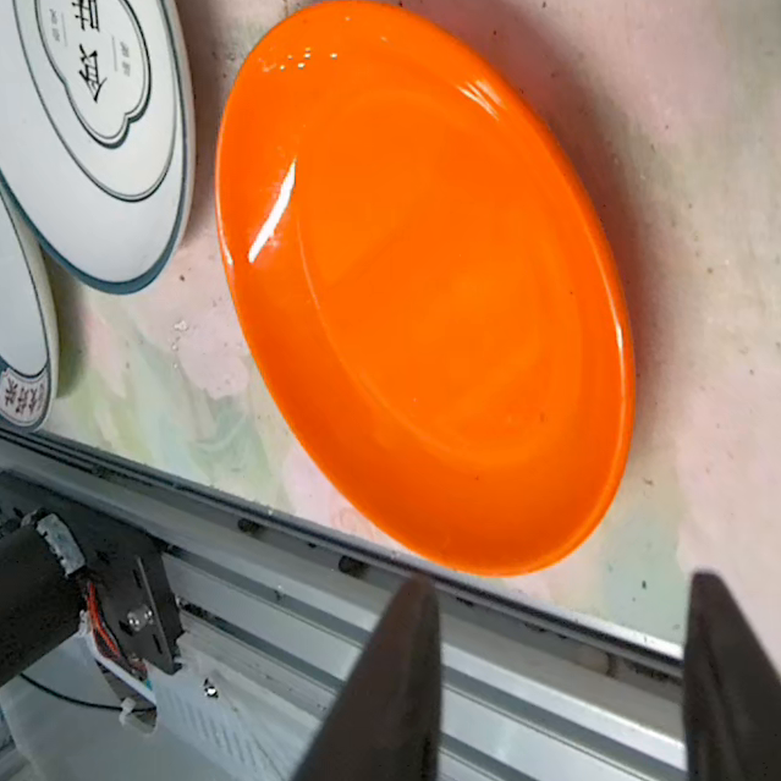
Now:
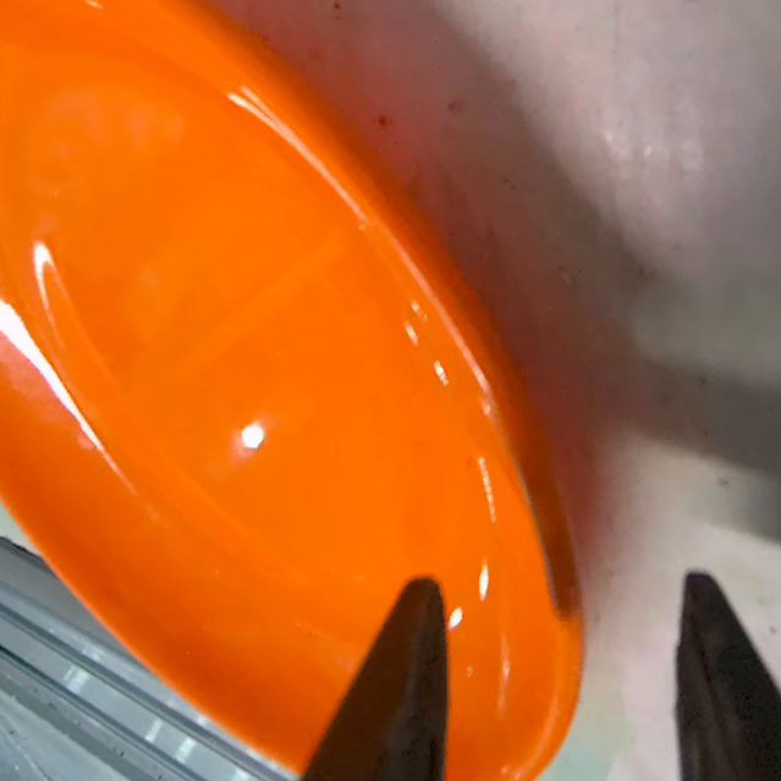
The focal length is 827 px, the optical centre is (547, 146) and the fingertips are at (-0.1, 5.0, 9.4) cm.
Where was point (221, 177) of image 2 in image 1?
[434, 137]
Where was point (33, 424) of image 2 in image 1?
[301, 333]
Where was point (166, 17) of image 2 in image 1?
[415, 37]
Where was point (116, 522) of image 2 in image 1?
[358, 395]
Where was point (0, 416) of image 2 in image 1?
[281, 329]
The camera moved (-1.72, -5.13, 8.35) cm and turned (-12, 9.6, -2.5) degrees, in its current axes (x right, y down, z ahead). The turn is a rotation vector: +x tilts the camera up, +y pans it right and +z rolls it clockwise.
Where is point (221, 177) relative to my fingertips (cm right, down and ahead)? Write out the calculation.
In image 1: (434, 137)
Lens distortion: small
Corrected for the turn = (434, 137) rotated by (12, -9.6, 2.5) degrees = (287, -52)
Shift in y = -52 - 177 = -229 px
Pixels from centre = -52 - 146 = -198 px
Depth = (focal length * move down - pixels from centre * move ahead) / shift = (827 * (-5.13) - (-198) * 8.35) / (-229) = (-4242.51 - (-1653.3)) / (-229) = -2589.21 / (-229) = 11.3 cm
Right of the camera = (x - centre x) * depth / focal length = (221 - 547) * 11.3 / 827 = -4.5 cm
Down from the camera = (y - centre y) * depth / focal length = (177 - 146) * 11.3 / 827 = 0.4 cm
From the fingertips = (right, down, depth) - fingertips = (-4.5, 0.4, 11.3) - (-0.1, 5.0, 9.4) = (-4.4, -4.6, 1.9) cm
If I closed now, would that point be between the fingertips? no
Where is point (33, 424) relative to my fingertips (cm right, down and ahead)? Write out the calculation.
In image 1: (301, 333)
Lens distortion: small
Corrected for the turn = (301, 333) rotated by (12, -9.6, 2.5) degrees = (144, 148)
Shift in y = 148 - 424 = -276 px
Pixels from centre = 148 - 146 = 2 px
Depth = (focal length * move down - pixels from centre * move ahead) / shift = (827 * (-5.13) - 2 * 8.35) / (-276) = (-4242.51 - 16.7) / (-276) = -4259.21 / (-276) = 15.4 cm
Right of the camera: about -9.6 cm
Down from the camera: about 4.8 cm
From the fingertips = (right, down, depth) - fingertips = (-9.6, 4.8, 15.4) - (-0.1, 5.0, 9.4) = (-9.5, -0.2, 6.0) cm
If I closed now, would that point be between the fingertips? no
